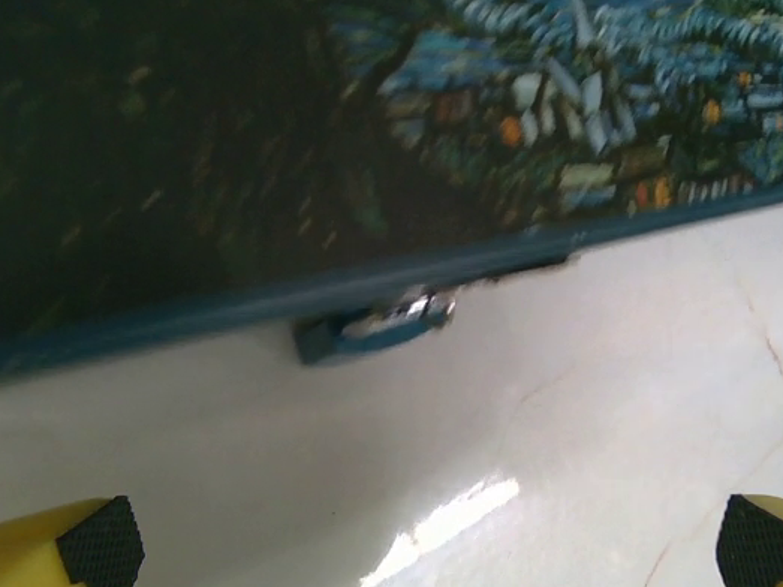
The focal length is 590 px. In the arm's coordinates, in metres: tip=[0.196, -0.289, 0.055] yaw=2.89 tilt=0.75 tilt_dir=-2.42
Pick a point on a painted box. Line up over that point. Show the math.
Painted box: pixel (384, 99)
Going straight down, the gripper lands at: (341, 493)
Offset right in the picture ≈ -0.021 m, ignoring height (the point only appears right of the landing spot because of the viewpoint)
Offset up in the picture ≈ 0.050 m
Picture right, in the arm's axes = (cos(yaw), sin(yaw)) = (cos(2.89), sin(2.89)) = (-0.969, 0.249)
Picture up, in the arm's axes = (-sin(yaw), cos(yaw)) = (-0.249, -0.969)
Move = offset right × picture right + offset up × picture up = -0.021 × (-0.969, 0.249) + 0.050 × (-0.249, -0.969) = (0.008, -0.054) m
Goal = tip + move = (0.196, -0.289) + (0.008, -0.054) = (0.204, -0.343) m
Length of the move = √(0.008² + (-0.054)²) = 0.055 m
Lined up to begin with (within 0.02 m)? 0.055 ≥ 0.02, so no
